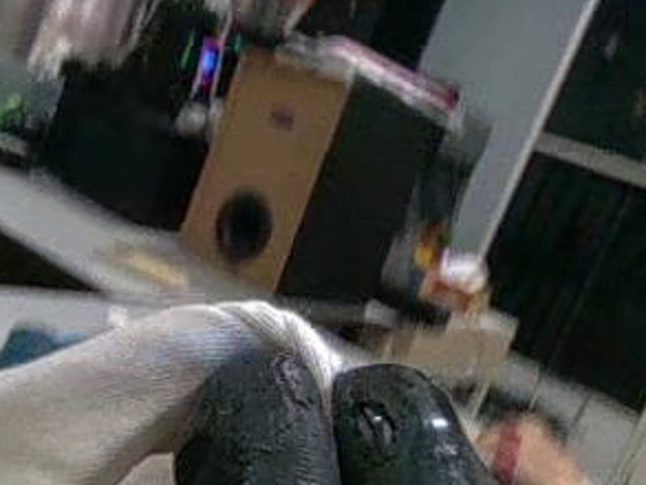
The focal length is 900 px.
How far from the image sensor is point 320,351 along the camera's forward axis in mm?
98

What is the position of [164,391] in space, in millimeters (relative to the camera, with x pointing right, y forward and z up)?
(-18, 98, -17)

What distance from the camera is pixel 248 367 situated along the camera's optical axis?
0.087 meters

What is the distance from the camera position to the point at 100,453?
0.099 m

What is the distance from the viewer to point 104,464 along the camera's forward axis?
9.9 centimetres

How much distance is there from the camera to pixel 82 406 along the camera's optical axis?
0.101m

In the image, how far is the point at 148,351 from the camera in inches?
3.93

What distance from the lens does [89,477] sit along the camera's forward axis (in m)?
0.100

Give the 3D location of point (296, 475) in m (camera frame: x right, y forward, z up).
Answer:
(-0.002, 0.070, -0.018)

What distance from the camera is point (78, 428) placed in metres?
0.101

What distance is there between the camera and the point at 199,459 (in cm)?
7.8
